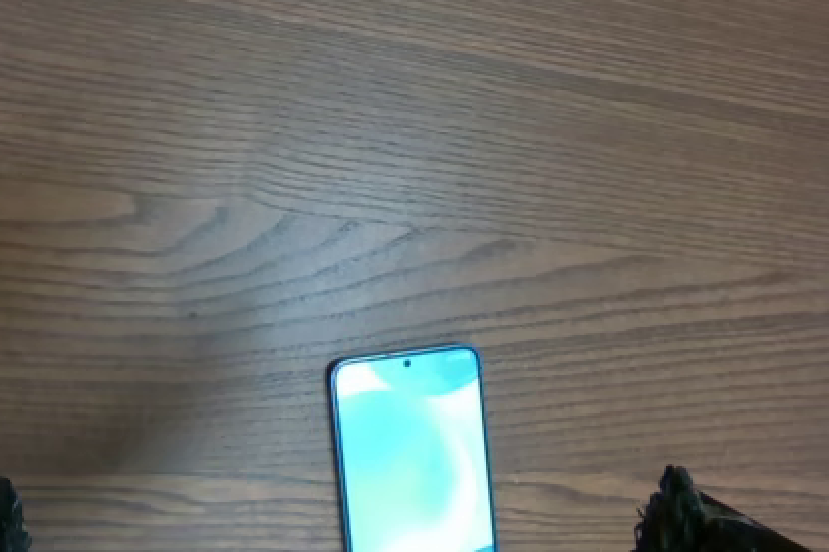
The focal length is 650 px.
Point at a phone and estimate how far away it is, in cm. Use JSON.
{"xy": [408, 402], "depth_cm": 30.9}
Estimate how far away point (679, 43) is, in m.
0.364
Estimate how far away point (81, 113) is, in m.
0.281
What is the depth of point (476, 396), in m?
0.317
